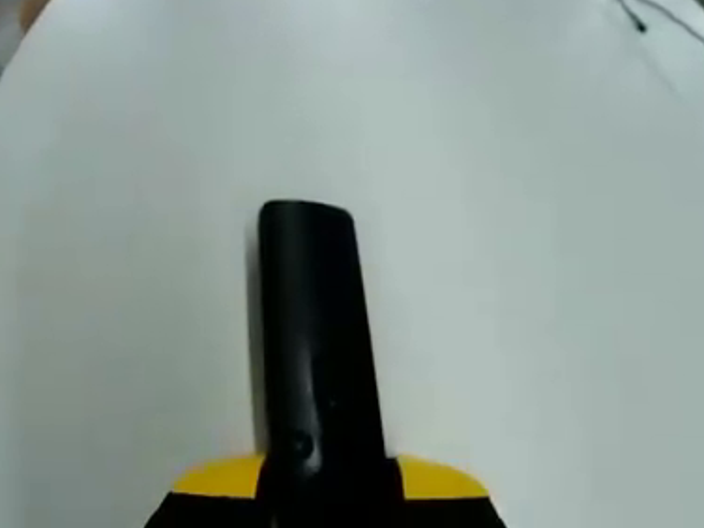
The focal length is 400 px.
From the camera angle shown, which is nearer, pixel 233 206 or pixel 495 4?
pixel 233 206

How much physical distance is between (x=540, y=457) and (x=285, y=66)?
9.04 inches

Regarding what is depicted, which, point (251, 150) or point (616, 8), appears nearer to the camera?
point (251, 150)

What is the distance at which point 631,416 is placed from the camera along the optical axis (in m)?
0.14

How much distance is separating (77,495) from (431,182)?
7.95 inches

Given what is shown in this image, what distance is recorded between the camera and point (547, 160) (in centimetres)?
18.8

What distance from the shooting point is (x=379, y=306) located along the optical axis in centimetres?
14.9

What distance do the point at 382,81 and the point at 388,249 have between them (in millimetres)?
104

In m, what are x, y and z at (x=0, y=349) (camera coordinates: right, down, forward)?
(-0.160, 0.039, 0.126)

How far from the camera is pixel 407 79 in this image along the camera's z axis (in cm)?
20.4

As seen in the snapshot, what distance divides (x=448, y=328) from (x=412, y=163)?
0.256 feet

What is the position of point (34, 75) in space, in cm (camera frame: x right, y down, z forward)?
(-23.6, -14.4, 20.2)

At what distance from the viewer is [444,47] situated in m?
0.22

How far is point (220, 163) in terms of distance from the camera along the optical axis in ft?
0.56

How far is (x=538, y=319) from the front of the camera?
15.1 centimetres

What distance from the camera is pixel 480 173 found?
18.0 centimetres

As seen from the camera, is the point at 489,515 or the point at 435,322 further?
the point at 435,322

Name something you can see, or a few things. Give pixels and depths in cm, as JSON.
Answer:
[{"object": "long black remote control", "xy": [317, 401], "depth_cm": 11.0}, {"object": "white table", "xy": [474, 103], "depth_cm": 20.1}]
